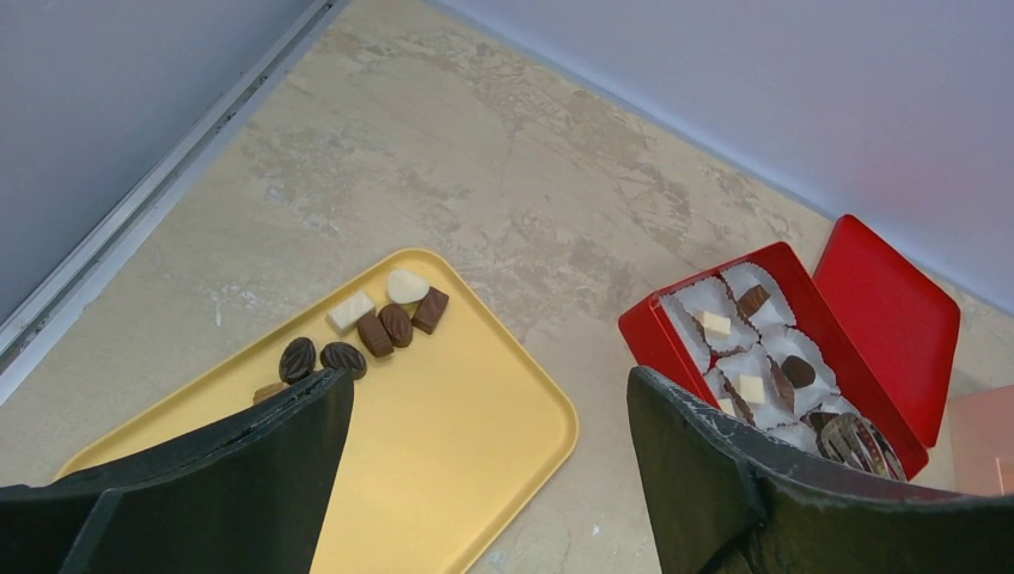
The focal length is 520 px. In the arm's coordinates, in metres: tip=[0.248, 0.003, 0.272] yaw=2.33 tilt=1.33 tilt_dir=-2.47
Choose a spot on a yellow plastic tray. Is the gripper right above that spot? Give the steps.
Yellow plastic tray: pixel (463, 433)
Going straight down, the gripper lands at: (387, 486)
Error right in the image ≈ 0.053 m
Error up in the image ≈ 0.042 m
Image right, in the arm's axes = (cos(yaw), sin(yaw)) = (cos(2.33), sin(2.33)) = (-0.688, 0.725)
Image up, in the arm's axes = (-sin(yaw), cos(yaw)) = (-0.725, -0.688)
Move = error right * image right + error up * image up = 0.053 * (-0.688, 0.725) + 0.042 * (-0.725, -0.688) = (-0.067, 0.010) m
Goal = tip + move = (0.248, 0.003) + (-0.067, 0.010) = (0.181, 0.013) m
Distance to move = sqrt((-0.067)^2 + 0.010^2) = 0.068 m
Lined up (within 0.02 m)? 0.068 >= 0.02, so no
